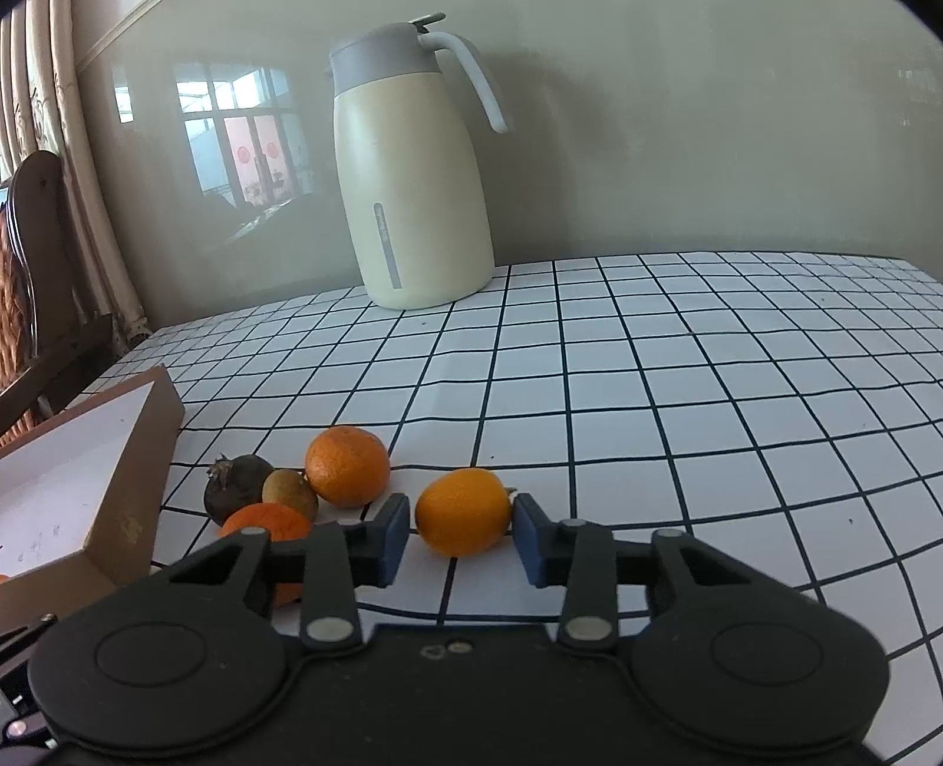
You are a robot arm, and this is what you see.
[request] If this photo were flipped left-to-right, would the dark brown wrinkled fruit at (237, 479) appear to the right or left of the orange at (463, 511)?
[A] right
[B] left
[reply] [A] right
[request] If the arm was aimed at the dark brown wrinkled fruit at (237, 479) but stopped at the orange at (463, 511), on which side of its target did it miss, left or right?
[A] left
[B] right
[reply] [B] right
